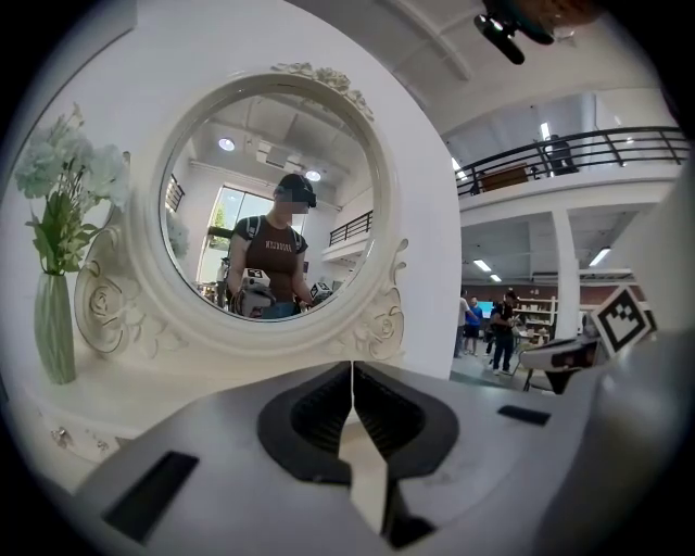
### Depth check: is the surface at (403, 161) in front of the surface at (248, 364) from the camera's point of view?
No

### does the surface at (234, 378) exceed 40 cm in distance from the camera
No

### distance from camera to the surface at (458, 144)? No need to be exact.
It's about 305 cm away.

